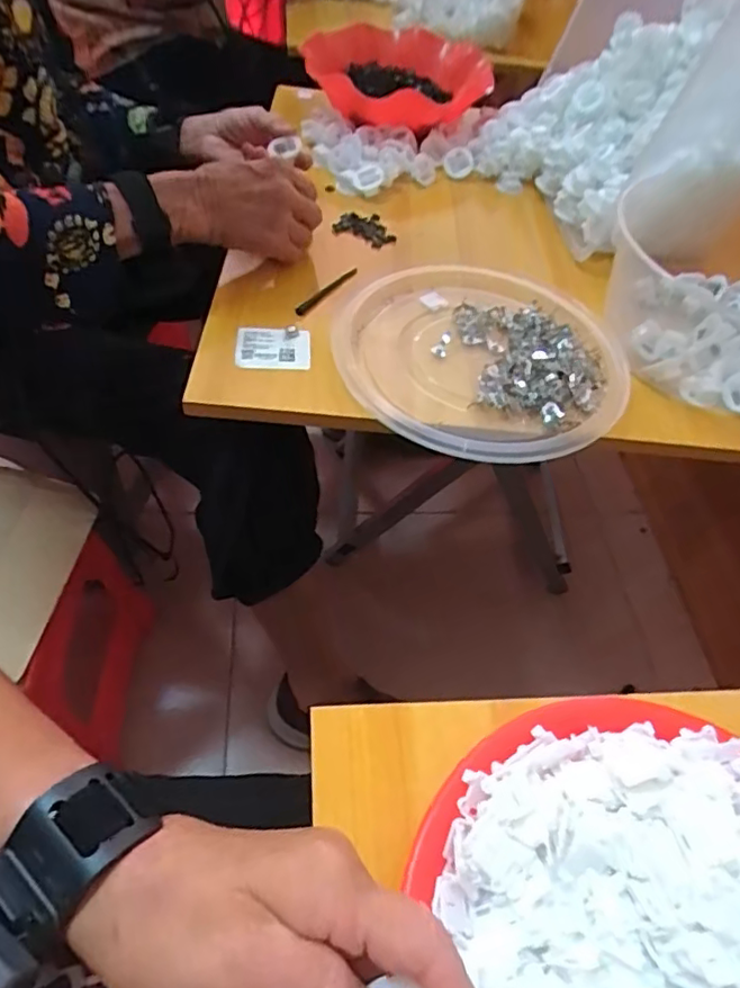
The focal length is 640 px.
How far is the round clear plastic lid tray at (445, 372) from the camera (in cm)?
52.0
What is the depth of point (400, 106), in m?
0.792
